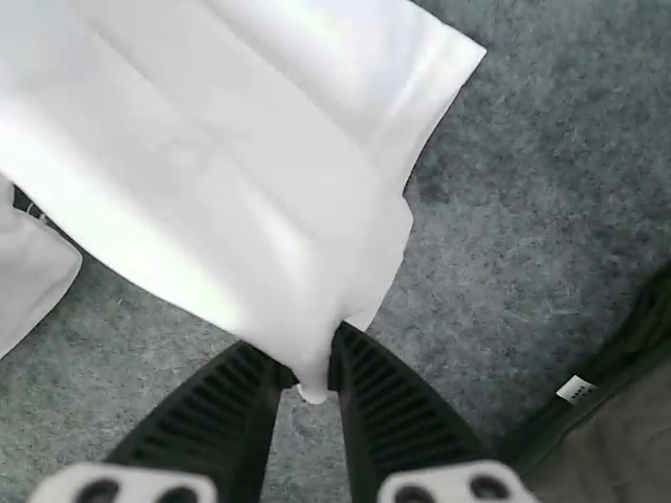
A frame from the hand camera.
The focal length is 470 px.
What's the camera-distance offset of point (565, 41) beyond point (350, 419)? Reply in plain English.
The camera's distance to point (565, 41) is greater than its distance to point (350, 419) by 0.080 m.
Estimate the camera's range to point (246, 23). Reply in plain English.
By my estimate, point (246, 23) is 0.166 m from the camera.
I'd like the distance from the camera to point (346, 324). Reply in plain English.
Point (346, 324) appears at a camera distance of 0.131 m.
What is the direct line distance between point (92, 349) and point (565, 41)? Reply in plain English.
Measured in 3D, the distance from point (92, 349) to point (565, 41) is 0.242 m.
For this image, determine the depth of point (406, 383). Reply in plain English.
Point (406, 383) is at a depth of 0.102 m.
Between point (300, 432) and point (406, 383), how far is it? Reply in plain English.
Point (406, 383) and point (300, 432) are 0.161 m apart.
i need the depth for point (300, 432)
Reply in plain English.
By my estimate, point (300, 432) is 0.244 m from the camera.
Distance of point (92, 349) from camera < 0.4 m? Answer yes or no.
Yes.
